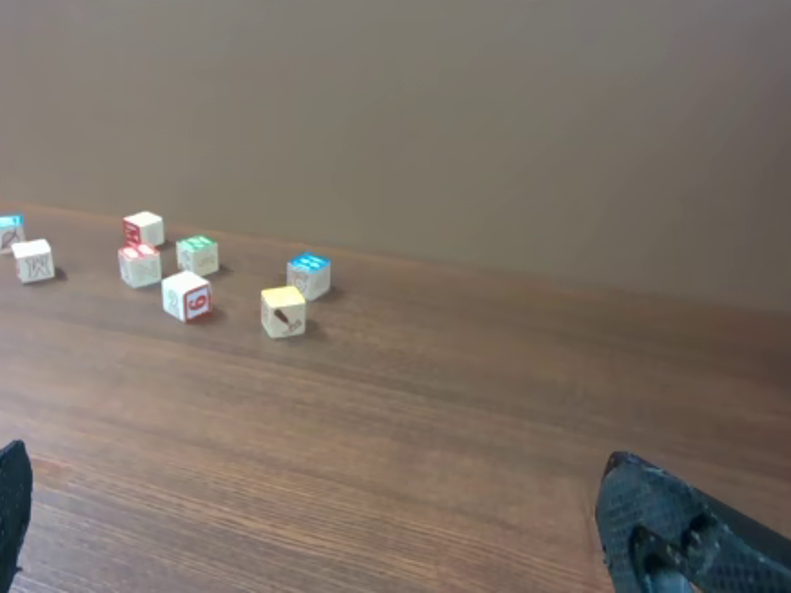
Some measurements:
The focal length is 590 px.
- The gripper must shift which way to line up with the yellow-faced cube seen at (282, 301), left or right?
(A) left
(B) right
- A
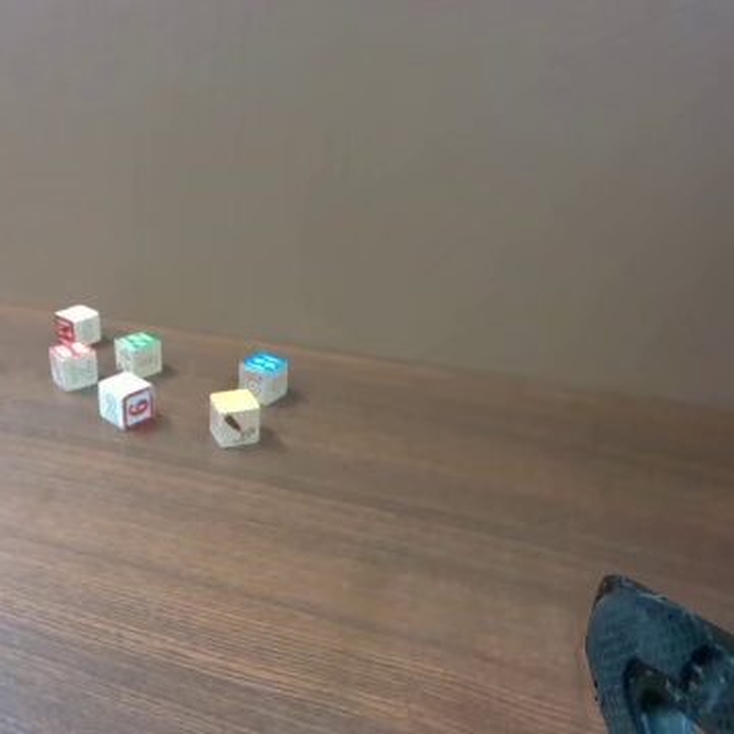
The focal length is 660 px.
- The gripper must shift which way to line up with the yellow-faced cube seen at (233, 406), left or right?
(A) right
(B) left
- B
